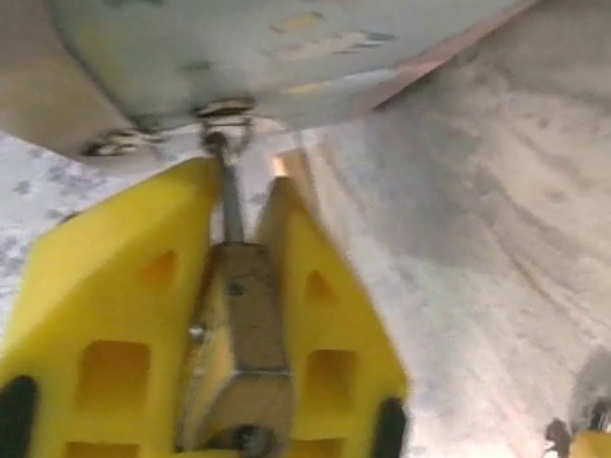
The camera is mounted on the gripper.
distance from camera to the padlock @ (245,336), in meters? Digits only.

0.090

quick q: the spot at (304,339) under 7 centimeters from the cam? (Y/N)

N

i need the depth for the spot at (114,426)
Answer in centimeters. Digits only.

9.9

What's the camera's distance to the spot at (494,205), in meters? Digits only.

0.138

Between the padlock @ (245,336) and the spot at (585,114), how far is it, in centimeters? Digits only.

5.7

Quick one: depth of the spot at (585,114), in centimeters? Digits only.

9.6

